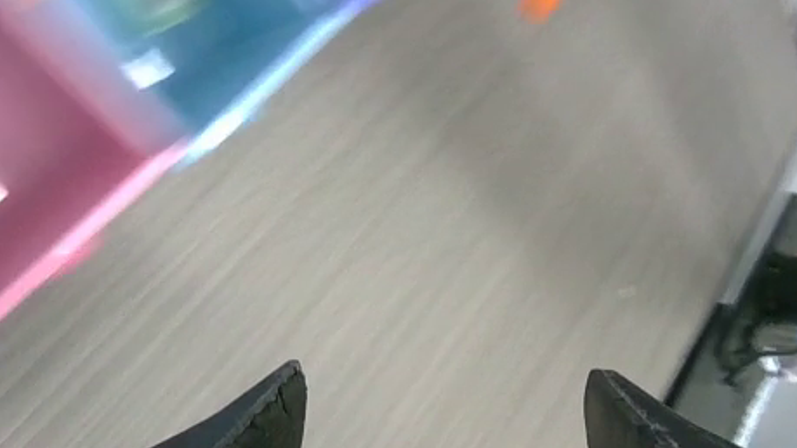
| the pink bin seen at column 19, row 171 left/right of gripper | left |
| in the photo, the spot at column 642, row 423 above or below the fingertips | below |
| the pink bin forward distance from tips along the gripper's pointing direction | 3.8 inches |
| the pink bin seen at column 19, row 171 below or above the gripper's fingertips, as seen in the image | above |
